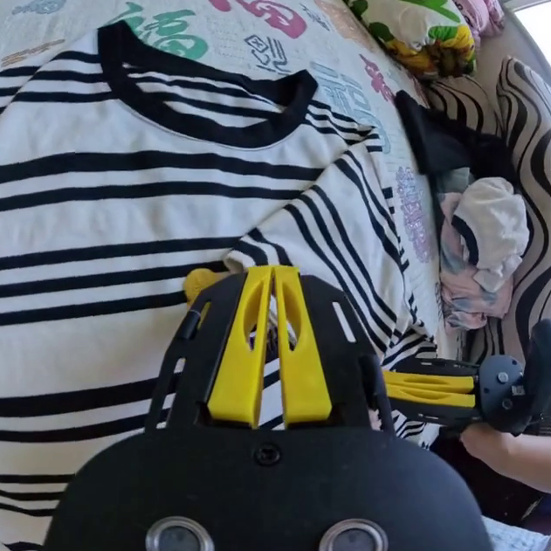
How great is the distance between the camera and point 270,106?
0.165 metres

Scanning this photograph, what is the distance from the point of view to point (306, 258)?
17.3 centimetres

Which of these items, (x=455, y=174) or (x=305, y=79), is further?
(x=455, y=174)

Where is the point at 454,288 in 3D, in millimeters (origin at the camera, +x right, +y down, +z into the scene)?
(304, 26, 352)

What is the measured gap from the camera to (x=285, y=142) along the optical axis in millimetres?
174

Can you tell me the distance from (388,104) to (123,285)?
45.3cm

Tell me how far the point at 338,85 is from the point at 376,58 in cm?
27.5

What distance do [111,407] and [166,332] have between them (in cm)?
5.4

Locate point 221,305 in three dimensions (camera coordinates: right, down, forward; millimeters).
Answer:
(-21, 12, 95)

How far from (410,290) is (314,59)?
0.994 feet

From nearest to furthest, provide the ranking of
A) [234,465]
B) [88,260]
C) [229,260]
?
[234,465]
[88,260]
[229,260]

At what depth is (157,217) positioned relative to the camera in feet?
0.407

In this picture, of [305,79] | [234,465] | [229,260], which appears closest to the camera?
[234,465]

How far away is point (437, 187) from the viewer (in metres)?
0.373

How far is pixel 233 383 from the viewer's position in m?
0.069

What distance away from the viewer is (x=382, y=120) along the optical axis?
298mm

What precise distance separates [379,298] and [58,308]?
25.2 cm

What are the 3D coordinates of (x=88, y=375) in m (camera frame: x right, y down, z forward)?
(-0.098, 0.054, 0.101)

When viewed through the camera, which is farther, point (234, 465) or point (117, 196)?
point (117, 196)

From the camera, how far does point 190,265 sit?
0.135m

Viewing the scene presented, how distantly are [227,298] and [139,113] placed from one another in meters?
0.124

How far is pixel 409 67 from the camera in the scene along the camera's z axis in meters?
0.462

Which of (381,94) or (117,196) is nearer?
(117,196)
